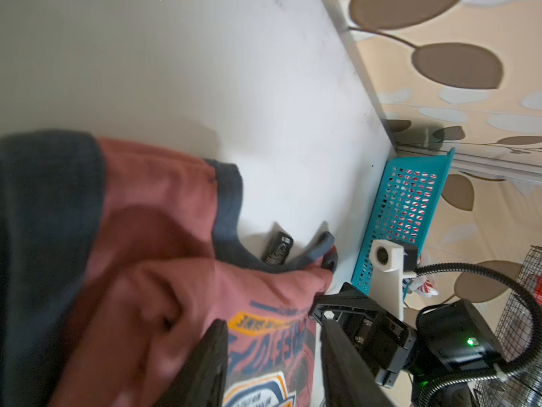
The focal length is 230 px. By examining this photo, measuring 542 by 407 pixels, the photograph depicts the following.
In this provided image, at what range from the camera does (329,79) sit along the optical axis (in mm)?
175

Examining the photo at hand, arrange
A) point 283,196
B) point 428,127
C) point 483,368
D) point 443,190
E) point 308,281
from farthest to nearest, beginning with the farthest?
1. point 443,190
2. point 428,127
3. point 483,368
4. point 308,281
5. point 283,196

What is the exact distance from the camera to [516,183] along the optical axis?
1.740ft

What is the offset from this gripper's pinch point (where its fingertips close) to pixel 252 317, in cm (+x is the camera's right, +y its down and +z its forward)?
(-1.2, 1.0, 3.2)

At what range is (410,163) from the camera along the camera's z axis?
0.436 m

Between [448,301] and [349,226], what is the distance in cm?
47.6

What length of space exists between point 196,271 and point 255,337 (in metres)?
0.076

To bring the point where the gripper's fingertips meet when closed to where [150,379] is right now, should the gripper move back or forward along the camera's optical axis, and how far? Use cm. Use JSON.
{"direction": "back", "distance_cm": 2.2}

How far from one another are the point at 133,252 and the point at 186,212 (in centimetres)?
2.1

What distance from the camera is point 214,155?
10.7 cm

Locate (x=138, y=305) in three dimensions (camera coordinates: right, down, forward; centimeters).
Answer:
(-4.3, 3.1, 7.4)

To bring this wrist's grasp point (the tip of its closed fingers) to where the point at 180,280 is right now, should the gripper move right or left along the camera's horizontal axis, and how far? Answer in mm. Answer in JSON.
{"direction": "left", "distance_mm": 33}

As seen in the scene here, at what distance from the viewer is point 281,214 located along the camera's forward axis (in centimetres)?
17.2

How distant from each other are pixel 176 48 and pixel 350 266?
46.3 centimetres

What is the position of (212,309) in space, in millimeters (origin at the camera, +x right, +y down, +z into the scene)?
(-24, 41, 94)

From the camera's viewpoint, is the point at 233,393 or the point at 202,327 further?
the point at 233,393

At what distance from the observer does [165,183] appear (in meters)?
0.075

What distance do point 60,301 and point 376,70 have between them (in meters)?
0.338

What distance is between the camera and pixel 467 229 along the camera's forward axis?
0.581 m

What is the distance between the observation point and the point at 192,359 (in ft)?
0.235

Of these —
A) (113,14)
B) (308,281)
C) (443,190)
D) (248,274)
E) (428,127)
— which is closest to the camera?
(113,14)

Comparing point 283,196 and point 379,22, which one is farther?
point 379,22

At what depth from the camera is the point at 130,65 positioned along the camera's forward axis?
71 millimetres

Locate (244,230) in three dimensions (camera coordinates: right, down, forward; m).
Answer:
(-0.016, 0.016, 0.143)

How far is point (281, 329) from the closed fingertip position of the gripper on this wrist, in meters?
0.075

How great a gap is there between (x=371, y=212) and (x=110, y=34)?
1.656 feet

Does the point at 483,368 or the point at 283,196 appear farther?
the point at 483,368
